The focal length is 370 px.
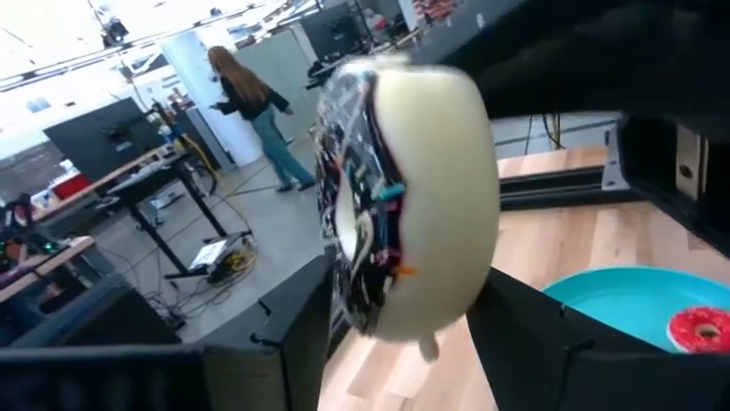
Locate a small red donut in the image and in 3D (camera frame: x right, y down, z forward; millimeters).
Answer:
(698,328), at (264, 95, 292)

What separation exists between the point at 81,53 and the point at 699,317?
19.843 ft

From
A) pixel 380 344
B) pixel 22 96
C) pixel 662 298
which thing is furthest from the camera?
pixel 22 96

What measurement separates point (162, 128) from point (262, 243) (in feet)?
3.993

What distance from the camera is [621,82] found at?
84mm

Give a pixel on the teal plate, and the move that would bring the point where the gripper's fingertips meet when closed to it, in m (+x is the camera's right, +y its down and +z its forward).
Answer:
(605, 308), offset (0.221, 0.078, 0.247)

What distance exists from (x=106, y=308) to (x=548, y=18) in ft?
8.669

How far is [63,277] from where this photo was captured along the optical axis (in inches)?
99.15

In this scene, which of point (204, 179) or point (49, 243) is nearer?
point (49, 243)

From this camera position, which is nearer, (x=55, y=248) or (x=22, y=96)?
(x=55, y=248)

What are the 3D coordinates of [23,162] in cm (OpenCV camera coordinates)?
(-372.3, -50.0, 394.5)

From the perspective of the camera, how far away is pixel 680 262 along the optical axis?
0.370 m

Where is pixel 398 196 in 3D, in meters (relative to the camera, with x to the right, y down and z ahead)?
(0.006, -0.002, 0.076)

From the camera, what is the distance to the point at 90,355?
1.36 inches

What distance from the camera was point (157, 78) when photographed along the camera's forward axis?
5034 mm

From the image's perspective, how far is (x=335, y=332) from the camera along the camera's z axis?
488mm

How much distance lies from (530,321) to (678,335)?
1.059 feet

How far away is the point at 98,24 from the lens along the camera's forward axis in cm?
460.2

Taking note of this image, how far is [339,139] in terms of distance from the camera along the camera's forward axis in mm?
95
